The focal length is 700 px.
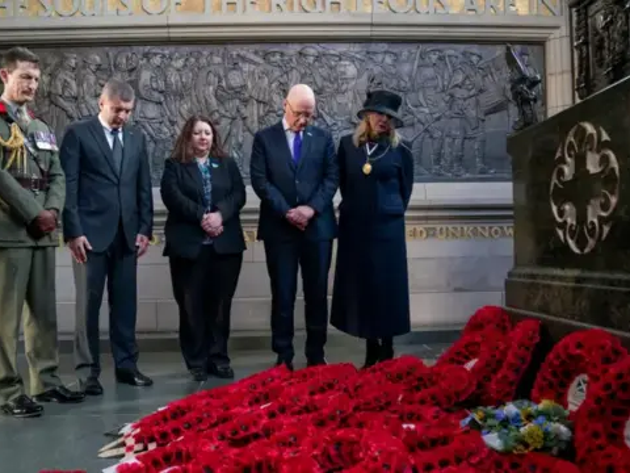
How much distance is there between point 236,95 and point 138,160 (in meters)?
2.04

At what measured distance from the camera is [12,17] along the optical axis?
19.7 ft

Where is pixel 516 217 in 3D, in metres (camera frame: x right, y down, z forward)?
(0.99, -0.09, 3.47)

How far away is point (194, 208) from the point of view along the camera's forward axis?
14.2 feet

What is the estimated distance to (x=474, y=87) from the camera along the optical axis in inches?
249

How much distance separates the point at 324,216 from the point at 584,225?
1939 millimetres

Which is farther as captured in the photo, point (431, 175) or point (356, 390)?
point (431, 175)

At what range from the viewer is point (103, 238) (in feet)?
13.2

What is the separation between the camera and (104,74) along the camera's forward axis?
6102 millimetres

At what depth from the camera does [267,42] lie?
615 centimetres

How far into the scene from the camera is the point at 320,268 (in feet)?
14.3

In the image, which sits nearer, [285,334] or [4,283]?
[4,283]

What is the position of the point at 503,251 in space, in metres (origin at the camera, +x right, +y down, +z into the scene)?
(1.63, 0.13, 6.13)

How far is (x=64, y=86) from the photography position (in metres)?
6.03

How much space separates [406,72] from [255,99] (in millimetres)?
1364

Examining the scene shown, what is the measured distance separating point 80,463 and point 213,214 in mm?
2038

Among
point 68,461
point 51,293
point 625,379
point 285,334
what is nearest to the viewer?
point 625,379

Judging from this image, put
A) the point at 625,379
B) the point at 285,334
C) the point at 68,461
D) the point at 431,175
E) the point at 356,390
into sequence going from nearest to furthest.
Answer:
the point at 625,379
the point at 68,461
the point at 356,390
the point at 285,334
the point at 431,175

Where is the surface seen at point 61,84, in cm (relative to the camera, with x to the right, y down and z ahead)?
(-220, -132, 603)

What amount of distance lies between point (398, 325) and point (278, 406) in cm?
153

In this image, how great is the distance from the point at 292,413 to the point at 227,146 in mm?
3689

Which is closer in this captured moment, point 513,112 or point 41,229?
point 41,229

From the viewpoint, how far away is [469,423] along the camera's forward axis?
97.1 inches
